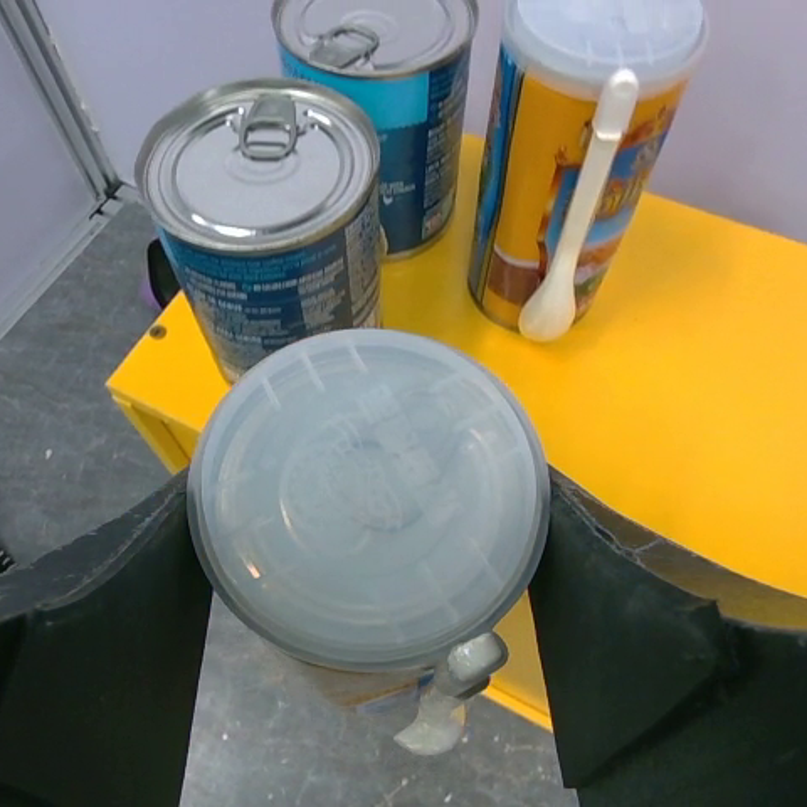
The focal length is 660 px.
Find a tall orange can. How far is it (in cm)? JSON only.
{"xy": [582, 152], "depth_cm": 22.6}
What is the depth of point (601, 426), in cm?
29.9
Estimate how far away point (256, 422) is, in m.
0.122
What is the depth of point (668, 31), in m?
0.208
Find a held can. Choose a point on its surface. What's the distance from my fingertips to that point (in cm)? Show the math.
Where the fingertips would meet: pixel (371, 479), depth ≈ 14.9 cm
Held can: pixel (365, 479), depth ≈ 11.5 cm
Forward = object depth - fingertip depth = 11.5 - 14.9 = -3.4 cm
Right of the fingertips ≈ -0.1 cm
Down from the fingertips ≈ -0.4 cm
Straight-line distance = √(forward² + right² + down²) = √((-3.4)² + (-0.1)² + (-0.4)²) = 3.4 cm
